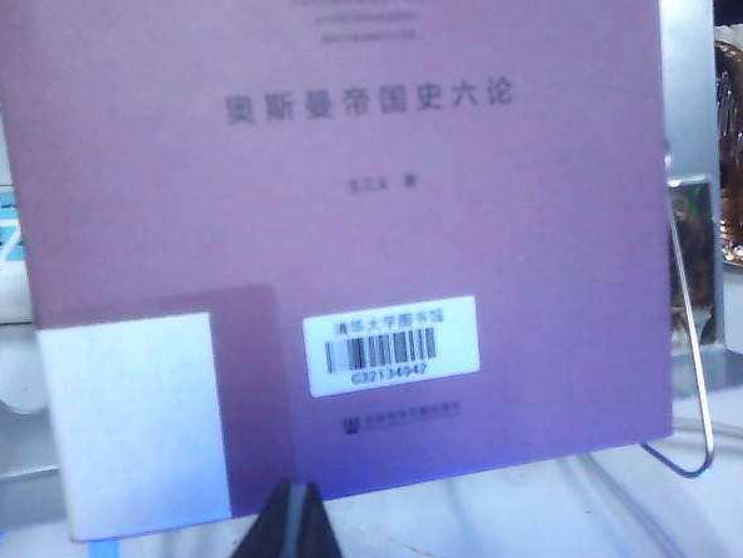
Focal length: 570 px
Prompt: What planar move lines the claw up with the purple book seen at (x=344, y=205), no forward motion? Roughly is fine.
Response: 7 millimeters right; 31 millimeters up

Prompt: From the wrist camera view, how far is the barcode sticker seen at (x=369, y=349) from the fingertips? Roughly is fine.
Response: 38 millimeters

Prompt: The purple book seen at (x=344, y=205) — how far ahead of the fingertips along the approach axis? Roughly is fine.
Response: 49 millimeters

